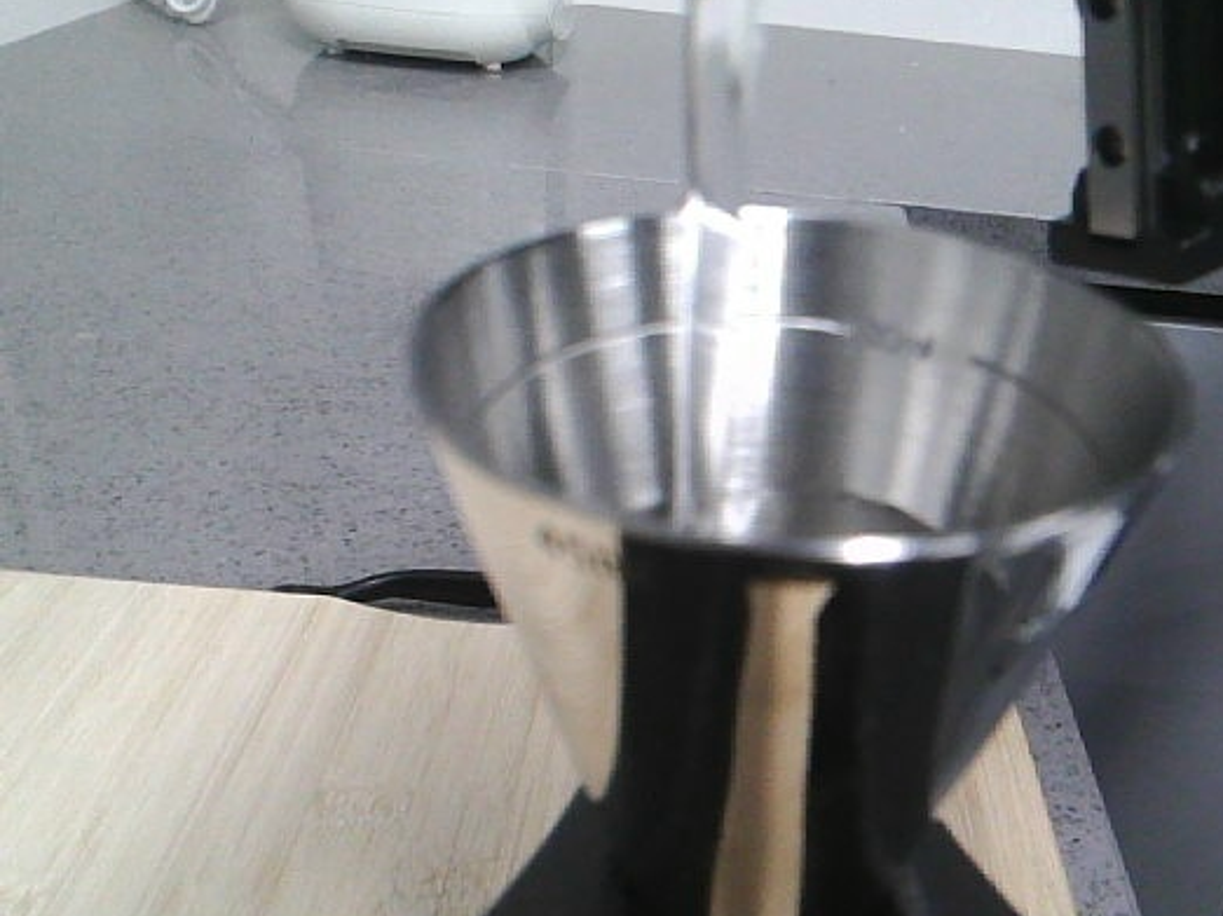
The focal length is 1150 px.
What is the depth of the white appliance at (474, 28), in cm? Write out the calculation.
Physical size ≈ 19.8 cm
Edge pixels: (305, 28), (568, 28)
Size in the image = 568 - 305 = 263 px
Distance = focal length × physical size / size in the image = 1150 × 19.8 / 263 = 86.6 cm
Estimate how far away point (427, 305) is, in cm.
7.6
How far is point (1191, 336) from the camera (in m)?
0.79
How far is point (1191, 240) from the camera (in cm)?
12.5
